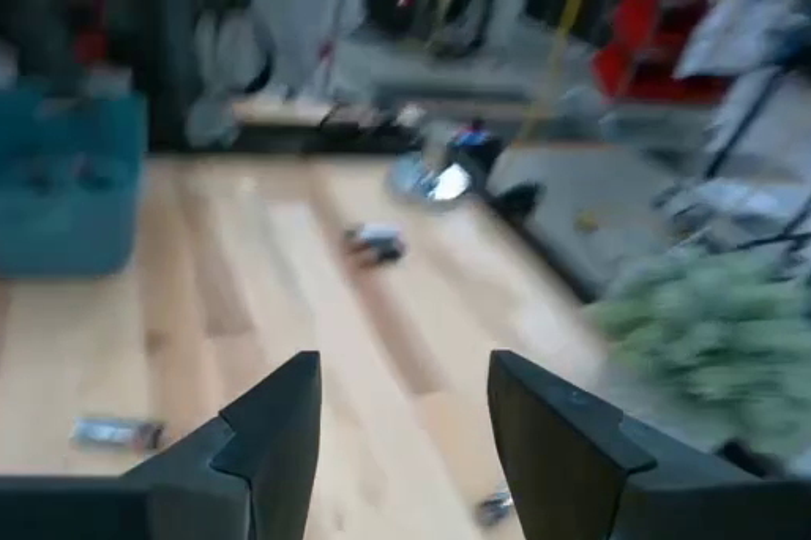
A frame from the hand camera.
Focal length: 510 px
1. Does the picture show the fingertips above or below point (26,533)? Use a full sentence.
In the picture, the fingertips are above point (26,533).
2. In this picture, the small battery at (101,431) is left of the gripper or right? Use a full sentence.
Relative to the end effector, the small battery at (101,431) falls on the left.
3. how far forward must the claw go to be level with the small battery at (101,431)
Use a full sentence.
The forward offset of the small battery at (101,431) from the gripper's fingertips along the approach axis is 15.2 centimetres.
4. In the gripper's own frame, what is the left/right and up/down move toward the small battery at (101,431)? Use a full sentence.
In the tool frame, pointing the fingers straight at the small battery at (101,431) calls for a shift of 15.9 centimetres to the left and 12.8 centimetres down.
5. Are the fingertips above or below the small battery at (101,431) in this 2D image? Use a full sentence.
The fingertips appear above the small battery at (101,431) in the 2D image.
